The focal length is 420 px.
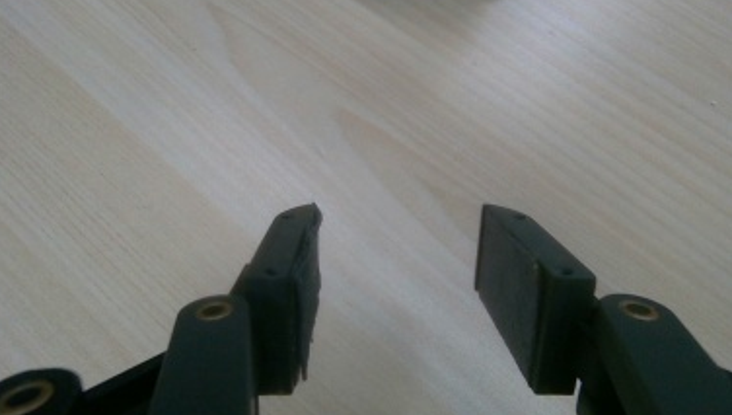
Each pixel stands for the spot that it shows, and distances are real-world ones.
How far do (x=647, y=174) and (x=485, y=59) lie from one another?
0.089 metres

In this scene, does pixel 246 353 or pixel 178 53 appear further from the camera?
pixel 178 53

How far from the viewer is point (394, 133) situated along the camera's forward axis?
0.183 meters

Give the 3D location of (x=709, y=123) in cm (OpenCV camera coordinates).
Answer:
(16.4, -4.0, 20.4)

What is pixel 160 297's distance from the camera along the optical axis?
0.147 m

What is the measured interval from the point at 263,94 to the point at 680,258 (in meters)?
0.187

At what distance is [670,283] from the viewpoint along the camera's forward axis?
0.170 metres

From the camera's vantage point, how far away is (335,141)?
0.585 feet

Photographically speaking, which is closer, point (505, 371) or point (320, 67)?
point (505, 371)

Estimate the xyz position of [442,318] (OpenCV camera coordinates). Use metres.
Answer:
(0.028, 0.041, 0.155)

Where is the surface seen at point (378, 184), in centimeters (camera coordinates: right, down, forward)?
(0.5, -0.9, 17.3)

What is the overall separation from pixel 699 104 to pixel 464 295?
158mm

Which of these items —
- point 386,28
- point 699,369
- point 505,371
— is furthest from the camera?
point 386,28

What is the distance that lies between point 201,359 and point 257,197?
0.368 feet

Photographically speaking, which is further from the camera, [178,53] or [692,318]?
[178,53]

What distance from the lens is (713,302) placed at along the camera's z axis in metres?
0.169

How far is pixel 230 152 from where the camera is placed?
0.561 ft

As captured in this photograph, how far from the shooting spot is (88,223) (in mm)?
154

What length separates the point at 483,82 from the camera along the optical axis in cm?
19.8

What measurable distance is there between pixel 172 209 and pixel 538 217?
0.477 ft

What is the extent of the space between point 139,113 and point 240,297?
0.448 ft

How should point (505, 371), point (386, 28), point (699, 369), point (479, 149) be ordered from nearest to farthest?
point (699, 369) → point (505, 371) → point (479, 149) → point (386, 28)

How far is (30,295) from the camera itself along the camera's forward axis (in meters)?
0.143
